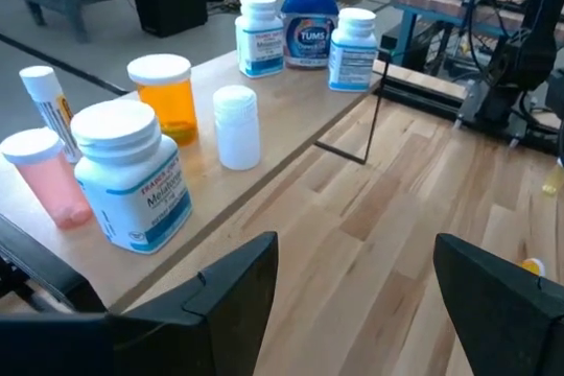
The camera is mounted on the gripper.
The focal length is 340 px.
(1) Suppose a toy car drives from the pink bottle at pixel (31, 147) straight to the photo's left side. Does it have to cross the middle of the photo?
Solution: no
(2) If the small white bottle at pixel (259, 25) were removed, would the number of items to the right of the gripper, from the camera's view, go down?
Solution: no
(3) The white jar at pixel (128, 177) sits toward which compass direction, east or west, if this photo was taken with the camera level and looking south?
Solution: east
(4) Would the white jar mostly fit inside a crop of the image's left half?
Solution: yes
(5) To keep a tool well away from the pink bottle at pixel (31, 147), on which side of the small white bottle at pixel (259, 25) should it wait, left or right in the image?
Solution: right
(6) In a depth image where larger numbers mean farther from the camera, which would have the smaller value, the small white bottle at pixel (259, 25) or the pink bottle at pixel (31, 147)?
Solution: the pink bottle
